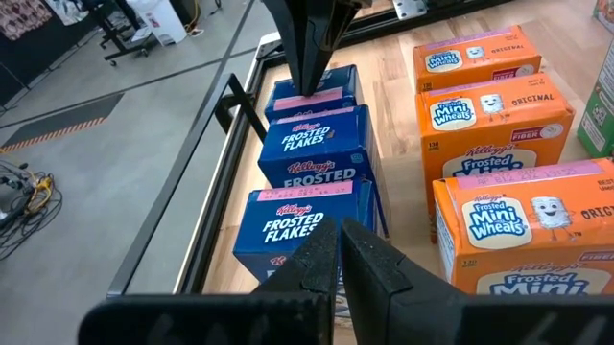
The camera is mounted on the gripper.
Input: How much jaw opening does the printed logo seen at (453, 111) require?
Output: 23 millimeters
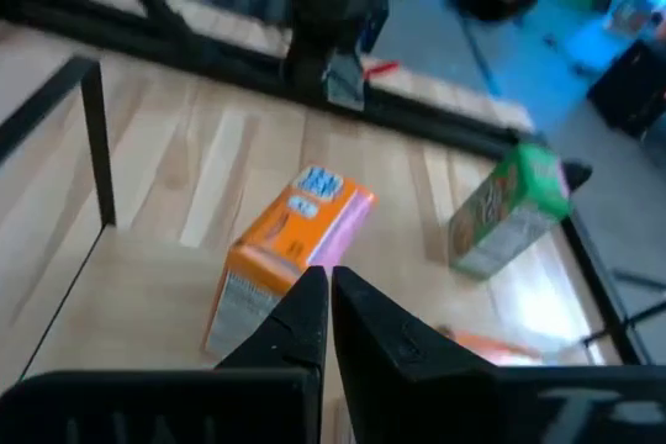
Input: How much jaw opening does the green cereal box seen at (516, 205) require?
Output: 77 millimeters
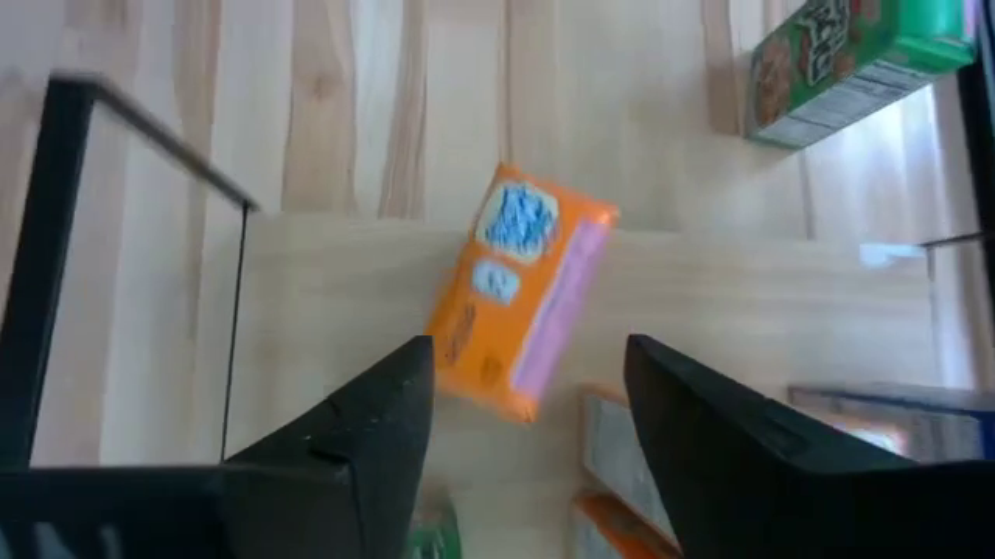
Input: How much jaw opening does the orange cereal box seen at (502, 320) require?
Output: 38 millimeters
